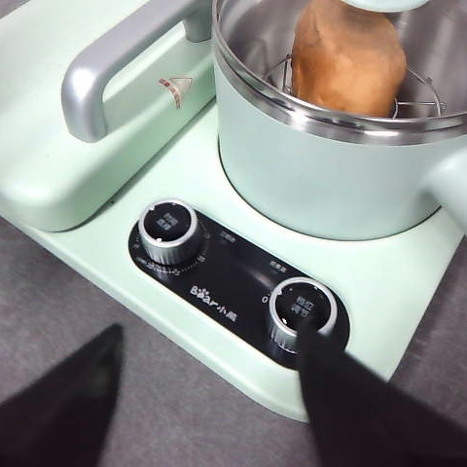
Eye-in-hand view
**Question:** In a left-to-right mirrored copy of this picture, which half holds the orange-brown potato seen at 349,62: right or left?
[A] left
[B] right
**Answer:** A

**Question:** A vertical partition drawn in the image halfway between the nudged handle seen at 116,49 and the orange-brown potato seen at 349,62 splits the picture in two. Which part holds the nudged handle seen at 116,49: right or left?
[A] right
[B] left
**Answer:** B

**Question:** Would it be wrong to say the nudged handle seen at 116,49 is in the left half of the picture?
[A] no
[B] yes
**Answer:** A

